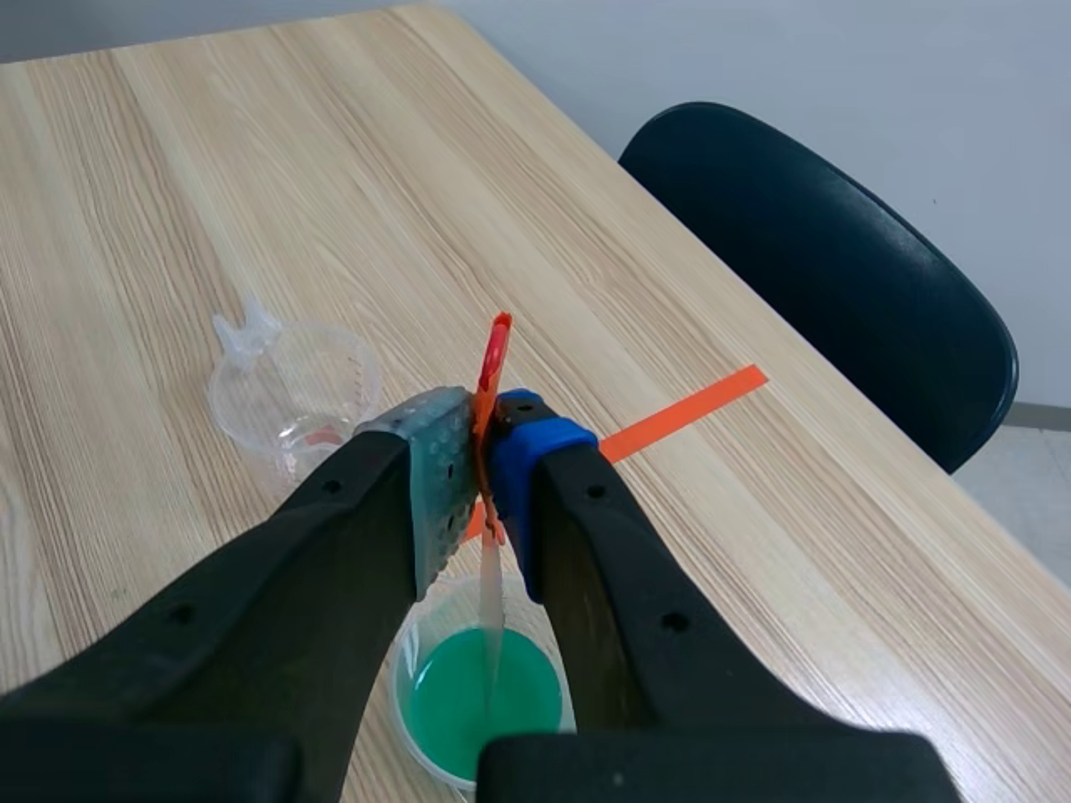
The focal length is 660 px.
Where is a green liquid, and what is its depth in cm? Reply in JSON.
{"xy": [447, 720], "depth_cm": 34.2}
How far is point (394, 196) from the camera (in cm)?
60.8
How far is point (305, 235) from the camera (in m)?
0.563
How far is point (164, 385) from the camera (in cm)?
45.9
